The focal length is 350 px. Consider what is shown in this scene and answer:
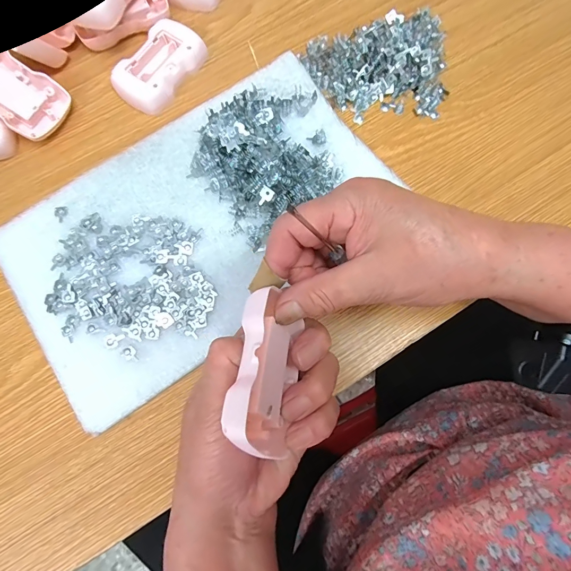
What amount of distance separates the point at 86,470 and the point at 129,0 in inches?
15.48

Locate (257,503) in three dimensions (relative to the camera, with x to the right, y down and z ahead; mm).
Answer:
(-16, 126, 206)

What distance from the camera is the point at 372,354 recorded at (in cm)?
27.4

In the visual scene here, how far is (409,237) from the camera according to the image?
0.573 feet

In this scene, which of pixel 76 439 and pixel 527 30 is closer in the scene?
pixel 76 439

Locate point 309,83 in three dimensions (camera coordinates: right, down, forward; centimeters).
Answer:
(2.2, -18.1, 31.7)

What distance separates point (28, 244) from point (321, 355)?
251 millimetres

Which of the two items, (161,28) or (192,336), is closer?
(192,336)

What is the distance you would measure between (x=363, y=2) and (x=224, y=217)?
0.259 meters

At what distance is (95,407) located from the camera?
10.25 inches

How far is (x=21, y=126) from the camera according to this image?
30.2 cm

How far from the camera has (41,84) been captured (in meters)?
0.314

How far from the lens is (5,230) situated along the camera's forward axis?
0.289 m

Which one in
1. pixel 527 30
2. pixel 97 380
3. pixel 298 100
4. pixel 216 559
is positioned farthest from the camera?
pixel 527 30

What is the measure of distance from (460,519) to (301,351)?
0.138 metres

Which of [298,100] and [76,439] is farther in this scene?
[298,100]

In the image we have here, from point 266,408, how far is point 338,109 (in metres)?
0.266

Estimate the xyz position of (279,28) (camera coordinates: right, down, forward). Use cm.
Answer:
(-0.6, -24.8, 34.2)

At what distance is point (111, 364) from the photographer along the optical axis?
0.265 metres

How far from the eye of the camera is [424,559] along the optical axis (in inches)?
8.73

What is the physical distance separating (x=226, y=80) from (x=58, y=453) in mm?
340

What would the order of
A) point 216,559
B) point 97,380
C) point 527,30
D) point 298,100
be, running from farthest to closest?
1. point 527,30
2. point 298,100
3. point 97,380
4. point 216,559

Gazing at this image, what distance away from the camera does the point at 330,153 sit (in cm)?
30.2
